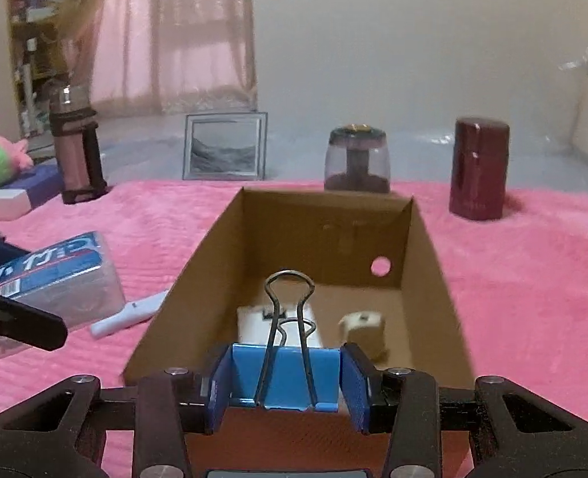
<question>distance from camera to pixel x=318, y=55 (metres)? Round it. Number only.</question>
<answer>1.4</answer>
<question>Is pixel x=468, y=366 nearer to the point the photo was taken from than pixel x=203, y=72? Answer yes or no.</question>
<answer>yes</answer>
<question>So which is further, pixel x=465, y=413 or pixel x=571, y=148?</question>
<answer>pixel x=571, y=148</answer>
<question>Is pixel x=19, y=7 more distant from the camera than 1 meter? Answer yes or no.</question>
<answer>yes</answer>
<question>Pixel x=52, y=68 is how far from the camera (metres)? Round it. Number only.</question>
<answer>2.2</answer>
<question>Report the point-to-point distance between pixel x=318, y=55 and pixel x=571, y=148. Report lengths in metres. Round it. Number only.</question>
<answer>1.0</answer>
